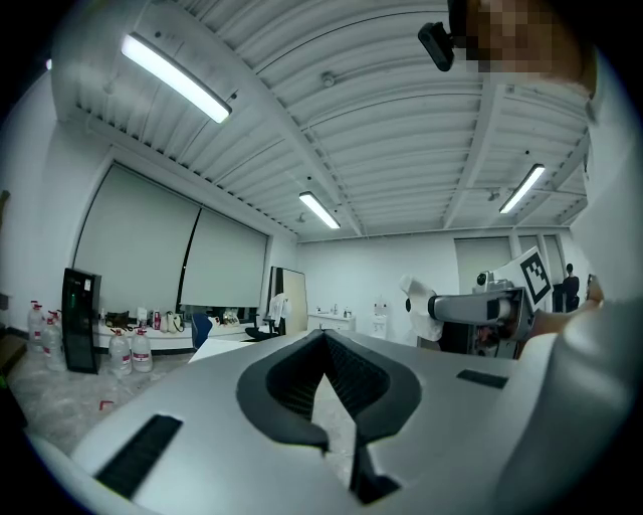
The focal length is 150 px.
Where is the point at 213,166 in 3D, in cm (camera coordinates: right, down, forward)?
(-172.7, -142.9, 190.7)

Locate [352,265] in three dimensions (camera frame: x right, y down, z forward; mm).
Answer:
(781, 231, 3906)

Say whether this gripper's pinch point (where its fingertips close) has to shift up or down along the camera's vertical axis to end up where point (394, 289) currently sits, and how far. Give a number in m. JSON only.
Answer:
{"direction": "down", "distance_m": 0.716}

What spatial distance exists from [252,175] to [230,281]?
85.43 inches

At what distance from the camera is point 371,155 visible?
1.697 m

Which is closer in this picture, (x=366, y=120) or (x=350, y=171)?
(x=366, y=120)

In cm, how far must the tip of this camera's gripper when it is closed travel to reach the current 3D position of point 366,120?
190.9

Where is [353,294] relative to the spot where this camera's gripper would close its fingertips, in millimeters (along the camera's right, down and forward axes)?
(765, 897, 3579)

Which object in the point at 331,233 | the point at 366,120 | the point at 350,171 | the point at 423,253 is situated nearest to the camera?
the point at 366,120

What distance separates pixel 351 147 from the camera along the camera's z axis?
1.616 metres

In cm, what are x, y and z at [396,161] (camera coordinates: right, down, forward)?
(99.1, -126.8, 172.3)

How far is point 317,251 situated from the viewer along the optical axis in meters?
4.453

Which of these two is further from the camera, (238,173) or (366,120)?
(238,173)

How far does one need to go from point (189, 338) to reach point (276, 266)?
8.414 feet

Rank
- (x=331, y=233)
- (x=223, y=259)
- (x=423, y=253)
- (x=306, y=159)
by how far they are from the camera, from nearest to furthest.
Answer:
(x=306, y=159)
(x=223, y=259)
(x=423, y=253)
(x=331, y=233)

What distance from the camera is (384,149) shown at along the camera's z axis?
157.4cm

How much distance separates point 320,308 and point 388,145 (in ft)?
12.355

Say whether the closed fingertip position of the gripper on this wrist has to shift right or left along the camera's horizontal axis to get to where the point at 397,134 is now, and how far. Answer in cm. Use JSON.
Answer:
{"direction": "right", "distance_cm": 83.6}

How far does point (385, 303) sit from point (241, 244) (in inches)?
136.98

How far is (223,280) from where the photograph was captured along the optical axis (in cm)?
281.4

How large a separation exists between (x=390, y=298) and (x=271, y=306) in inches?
105.46

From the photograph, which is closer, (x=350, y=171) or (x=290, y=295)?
(x=350, y=171)

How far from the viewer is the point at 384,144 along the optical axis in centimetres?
149.9

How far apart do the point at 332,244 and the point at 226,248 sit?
2.700 m

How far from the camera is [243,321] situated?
3252 millimetres

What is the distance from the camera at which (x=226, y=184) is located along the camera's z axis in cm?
238.8

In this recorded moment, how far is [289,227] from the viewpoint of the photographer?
4.235m
